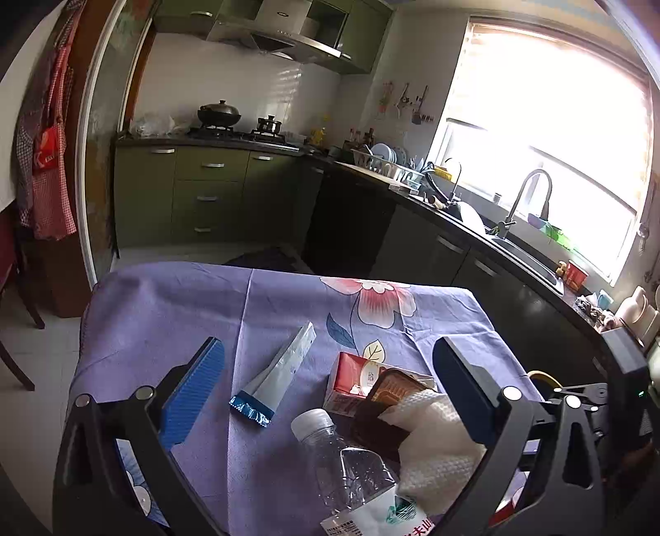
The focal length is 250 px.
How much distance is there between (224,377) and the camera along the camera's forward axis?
8.67 inches

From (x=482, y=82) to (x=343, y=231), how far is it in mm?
1411

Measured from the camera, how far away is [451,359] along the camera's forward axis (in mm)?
90

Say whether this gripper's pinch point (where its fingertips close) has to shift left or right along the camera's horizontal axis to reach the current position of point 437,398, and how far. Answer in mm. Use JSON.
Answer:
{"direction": "right", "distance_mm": 83}

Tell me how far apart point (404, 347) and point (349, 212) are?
1.105 m

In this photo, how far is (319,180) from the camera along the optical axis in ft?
5.026

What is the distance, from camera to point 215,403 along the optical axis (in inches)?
7.60

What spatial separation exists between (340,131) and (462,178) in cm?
108.8

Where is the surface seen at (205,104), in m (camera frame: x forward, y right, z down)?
(1.410, -0.902, -1.221)

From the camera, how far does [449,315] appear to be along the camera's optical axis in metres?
0.431

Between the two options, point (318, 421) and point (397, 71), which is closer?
point (318, 421)

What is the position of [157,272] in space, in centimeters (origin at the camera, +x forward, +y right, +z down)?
(28.3, -22.6, 0.2)

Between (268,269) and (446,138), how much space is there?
150.6 cm

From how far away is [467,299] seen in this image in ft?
1.571

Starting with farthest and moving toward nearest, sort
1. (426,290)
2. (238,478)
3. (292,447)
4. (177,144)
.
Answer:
(177,144) → (426,290) → (292,447) → (238,478)

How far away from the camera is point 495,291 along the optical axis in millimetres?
772

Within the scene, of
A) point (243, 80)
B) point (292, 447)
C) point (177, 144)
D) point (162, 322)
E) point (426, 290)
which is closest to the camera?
point (292, 447)

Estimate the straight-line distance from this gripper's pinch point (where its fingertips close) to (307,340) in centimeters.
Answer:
14.4

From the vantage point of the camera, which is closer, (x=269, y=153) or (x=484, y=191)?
(x=484, y=191)

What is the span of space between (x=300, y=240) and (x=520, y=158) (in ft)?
5.135

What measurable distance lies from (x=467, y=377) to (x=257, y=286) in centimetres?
29.7

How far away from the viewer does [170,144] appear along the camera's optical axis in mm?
1140

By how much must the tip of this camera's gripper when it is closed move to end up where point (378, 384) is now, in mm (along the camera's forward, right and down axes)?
(62, 41, 59)

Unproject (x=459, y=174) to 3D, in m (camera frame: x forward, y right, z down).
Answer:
(1.273, 0.767, -0.562)

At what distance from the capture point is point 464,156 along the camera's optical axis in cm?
135.1

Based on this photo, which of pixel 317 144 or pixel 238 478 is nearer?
pixel 238 478

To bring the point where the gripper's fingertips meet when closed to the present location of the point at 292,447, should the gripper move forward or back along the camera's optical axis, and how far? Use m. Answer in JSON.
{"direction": "forward", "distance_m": 0.051}
